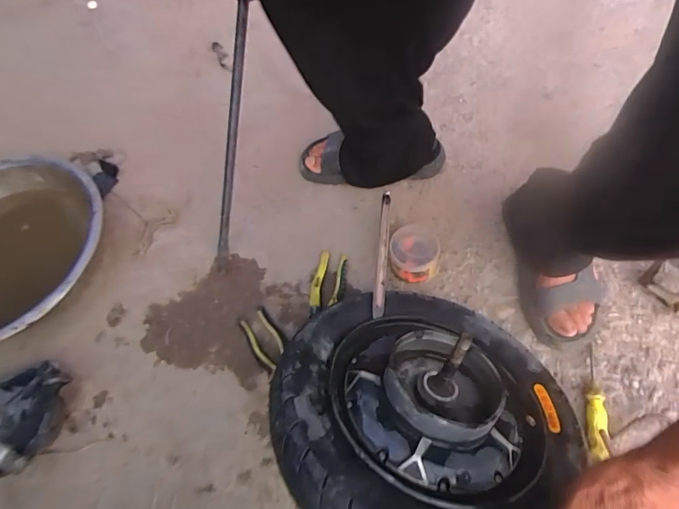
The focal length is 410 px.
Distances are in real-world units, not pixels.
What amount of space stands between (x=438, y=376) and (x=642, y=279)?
1.501ft

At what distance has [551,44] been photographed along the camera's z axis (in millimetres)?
1007

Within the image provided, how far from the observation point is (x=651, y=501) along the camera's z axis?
11.10 inches

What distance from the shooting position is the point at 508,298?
2.259 ft

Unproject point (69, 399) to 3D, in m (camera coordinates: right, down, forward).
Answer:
(-0.434, 0.235, 0.667)

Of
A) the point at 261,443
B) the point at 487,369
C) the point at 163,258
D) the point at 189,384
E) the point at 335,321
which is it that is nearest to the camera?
the point at 487,369

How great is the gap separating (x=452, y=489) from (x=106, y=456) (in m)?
0.527

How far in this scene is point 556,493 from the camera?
1.349 ft

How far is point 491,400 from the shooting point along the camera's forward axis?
480 mm

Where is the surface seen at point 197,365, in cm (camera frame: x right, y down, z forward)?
(-23.6, 18.8, 68.8)

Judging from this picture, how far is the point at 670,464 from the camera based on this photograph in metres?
0.277

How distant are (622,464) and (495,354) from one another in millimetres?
263

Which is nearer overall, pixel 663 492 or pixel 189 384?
pixel 663 492

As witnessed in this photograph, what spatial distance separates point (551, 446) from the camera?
1.509 feet

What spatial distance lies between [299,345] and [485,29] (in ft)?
3.145

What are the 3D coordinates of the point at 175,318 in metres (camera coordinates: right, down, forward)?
(-0.290, 0.114, 0.735)

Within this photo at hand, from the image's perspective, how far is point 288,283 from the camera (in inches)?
28.91

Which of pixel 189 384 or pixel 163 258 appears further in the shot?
pixel 163 258

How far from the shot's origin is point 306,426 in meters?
0.416

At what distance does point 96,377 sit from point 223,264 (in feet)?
0.914

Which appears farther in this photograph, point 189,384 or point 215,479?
point 189,384

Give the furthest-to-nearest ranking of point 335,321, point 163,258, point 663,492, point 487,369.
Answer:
point 163,258 > point 335,321 > point 487,369 > point 663,492

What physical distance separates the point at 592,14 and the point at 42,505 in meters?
1.555
